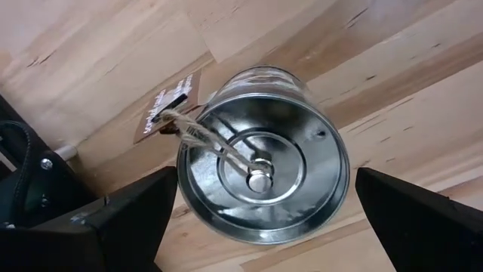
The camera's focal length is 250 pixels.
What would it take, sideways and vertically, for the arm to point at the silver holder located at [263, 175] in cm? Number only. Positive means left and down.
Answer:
(0.2, -0.5)
